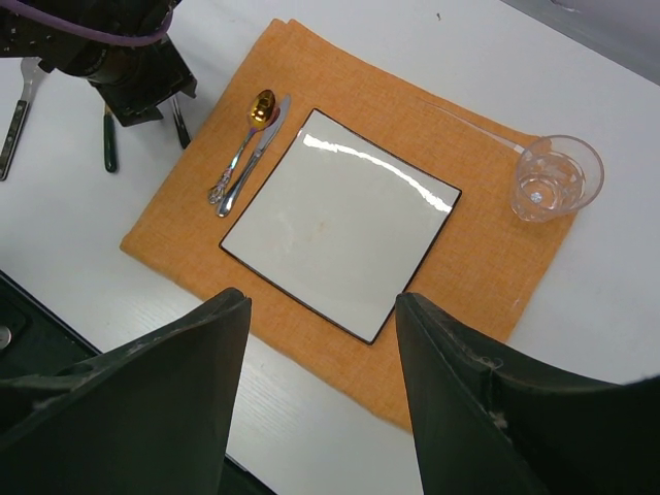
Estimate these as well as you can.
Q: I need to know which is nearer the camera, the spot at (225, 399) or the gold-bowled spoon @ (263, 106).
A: the spot at (225, 399)
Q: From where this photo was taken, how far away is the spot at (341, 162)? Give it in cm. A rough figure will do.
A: approx. 51 cm
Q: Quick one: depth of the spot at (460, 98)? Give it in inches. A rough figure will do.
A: approx. 21 in
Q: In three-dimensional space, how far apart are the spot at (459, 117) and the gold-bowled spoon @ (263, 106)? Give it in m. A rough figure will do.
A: approx. 0.26 m
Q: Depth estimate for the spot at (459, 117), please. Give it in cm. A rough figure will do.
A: approx. 52 cm
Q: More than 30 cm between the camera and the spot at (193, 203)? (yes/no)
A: yes
